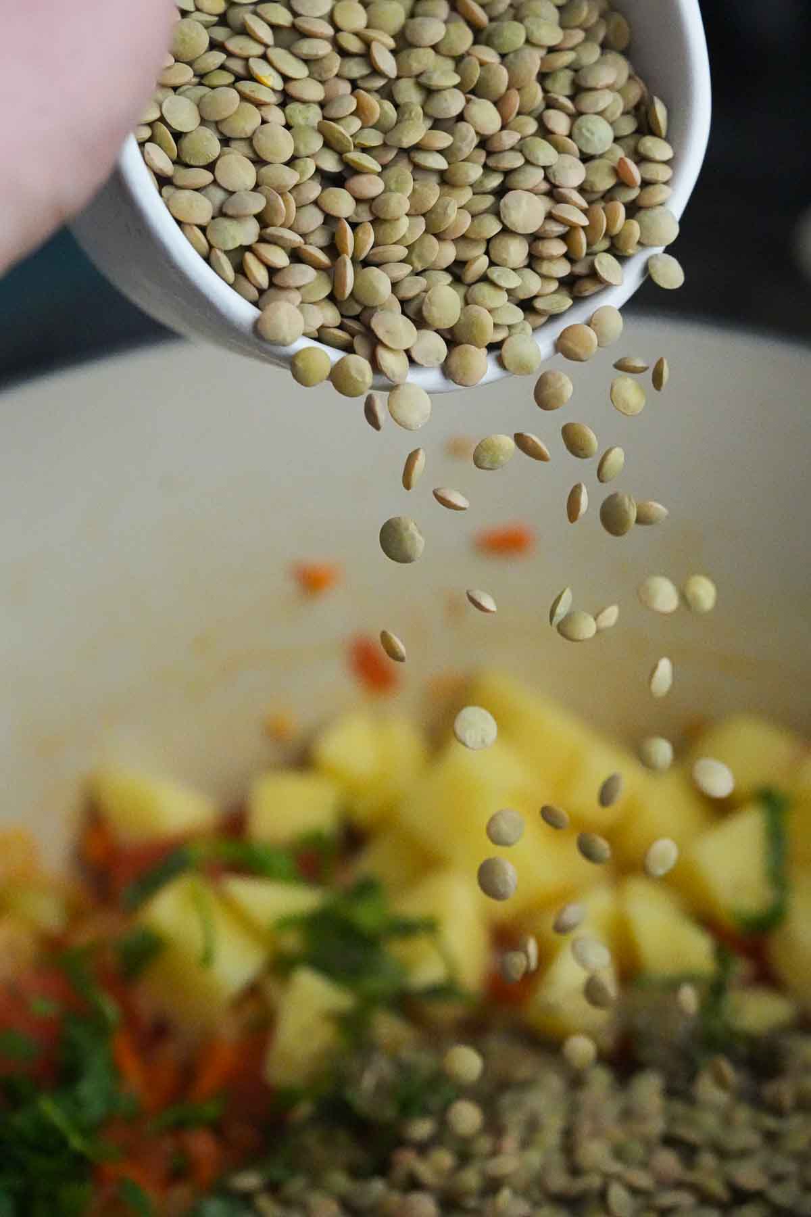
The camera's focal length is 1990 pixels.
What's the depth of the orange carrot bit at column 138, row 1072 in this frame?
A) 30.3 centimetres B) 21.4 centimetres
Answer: A
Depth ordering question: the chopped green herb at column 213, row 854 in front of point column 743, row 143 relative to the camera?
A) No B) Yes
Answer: B
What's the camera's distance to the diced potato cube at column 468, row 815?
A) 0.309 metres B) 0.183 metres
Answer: A
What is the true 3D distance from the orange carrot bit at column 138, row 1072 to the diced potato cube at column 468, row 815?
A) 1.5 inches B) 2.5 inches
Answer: B
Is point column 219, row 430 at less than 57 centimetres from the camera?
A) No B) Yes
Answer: B
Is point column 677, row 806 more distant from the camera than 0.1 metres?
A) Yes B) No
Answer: A
